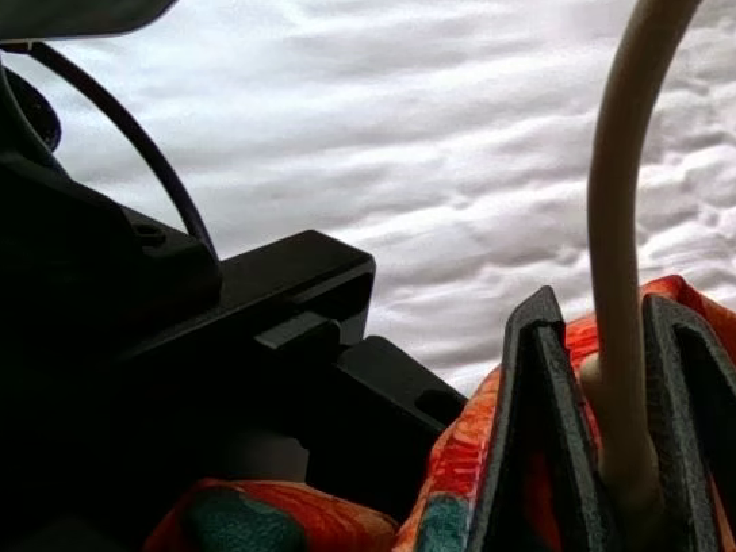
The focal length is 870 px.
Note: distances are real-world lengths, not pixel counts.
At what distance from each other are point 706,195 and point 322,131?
0.308 metres

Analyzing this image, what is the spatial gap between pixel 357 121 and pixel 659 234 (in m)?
0.247

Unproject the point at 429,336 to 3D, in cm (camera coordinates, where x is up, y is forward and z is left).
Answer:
(-4.1, 59.9, -4.3)

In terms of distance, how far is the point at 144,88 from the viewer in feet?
2.214

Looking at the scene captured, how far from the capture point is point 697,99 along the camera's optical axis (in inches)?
29.05

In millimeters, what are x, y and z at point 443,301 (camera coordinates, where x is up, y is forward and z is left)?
(-18, 615, -54)

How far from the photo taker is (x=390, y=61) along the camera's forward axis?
0.721m

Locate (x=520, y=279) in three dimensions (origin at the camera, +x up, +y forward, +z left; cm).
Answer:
(-0.2, 62.9, -11.1)

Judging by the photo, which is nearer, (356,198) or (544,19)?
(356,198)

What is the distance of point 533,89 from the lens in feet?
2.373

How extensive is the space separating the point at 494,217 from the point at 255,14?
0.247 metres

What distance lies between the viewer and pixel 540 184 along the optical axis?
67.6 cm

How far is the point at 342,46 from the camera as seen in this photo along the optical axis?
72.1 cm

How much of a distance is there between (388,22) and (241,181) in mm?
200

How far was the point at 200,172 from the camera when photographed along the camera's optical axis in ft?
2.118

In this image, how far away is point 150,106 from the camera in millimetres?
667

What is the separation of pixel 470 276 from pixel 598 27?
0.954ft

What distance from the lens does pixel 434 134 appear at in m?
0.689

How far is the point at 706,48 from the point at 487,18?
0.204 m
